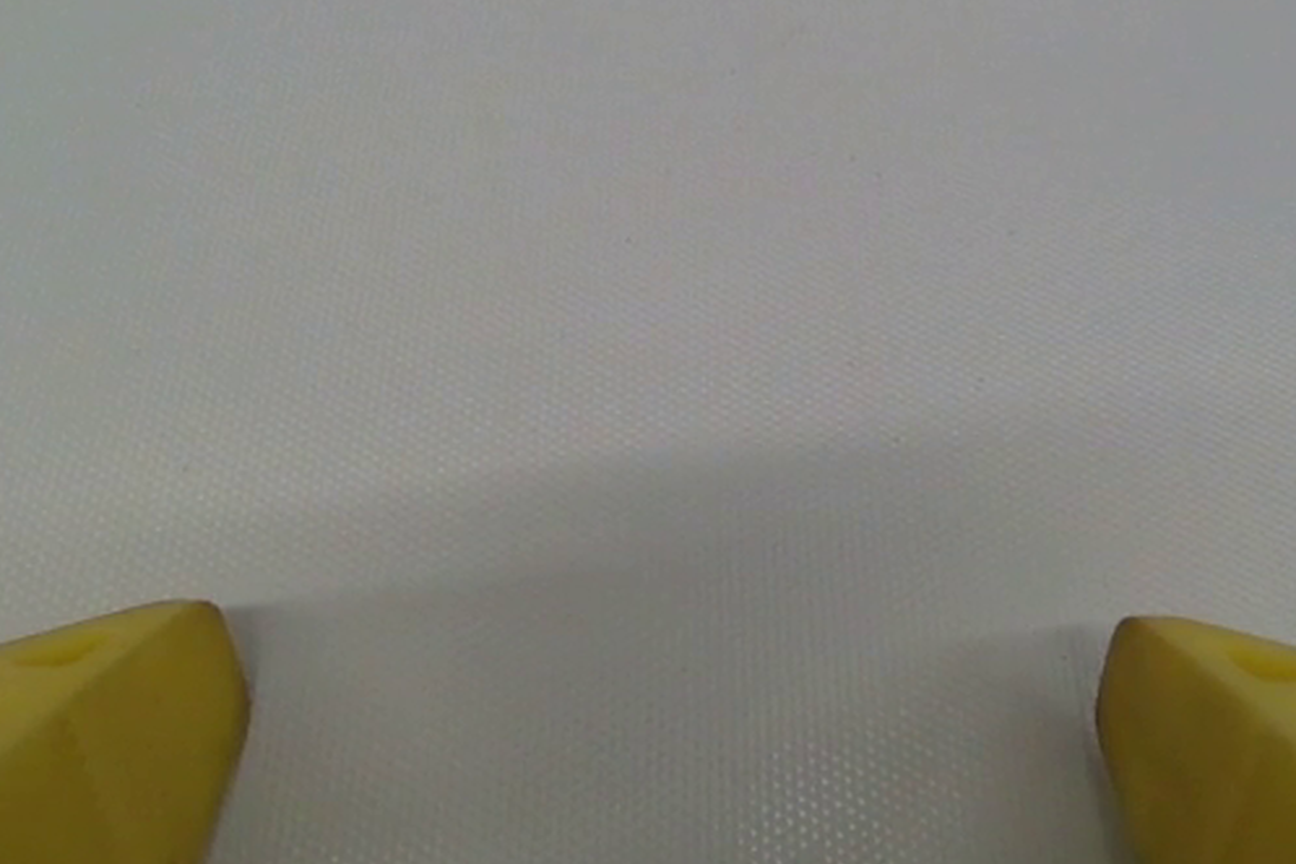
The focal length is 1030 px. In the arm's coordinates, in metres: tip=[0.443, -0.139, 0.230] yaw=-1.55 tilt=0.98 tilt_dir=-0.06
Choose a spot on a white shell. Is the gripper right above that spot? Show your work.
White shell: at (672, 178)
Going straight down, the gripper lands at: (647, 685)
Gap right in the image: about 0.001 m
Gap up in the image: about 0.058 m
Image right, in the arm's axes = (cos(yaw), sin(yaw)) = (cos(-1.55), sin(-1.55)) = (0.021, -1.000)
Image up, in the arm's axes = (-sin(yaw), cos(yaw)) = (1.000, 0.021)
Move = gap right * image right + gap up * image up = 0.001 * (0.021, -1.000) + 0.058 * (1.000, 0.021) = (0.058, 0.000) m
New position = tip + move = (0.443, -0.139) + (0.058, 0.000) = (0.501, -0.139) m
Length of the move = sqrt(0.058^2 + 0.000^2) = 0.058 m
Lined up (within 0.02 m)? 0.058 >= 0.02, so no
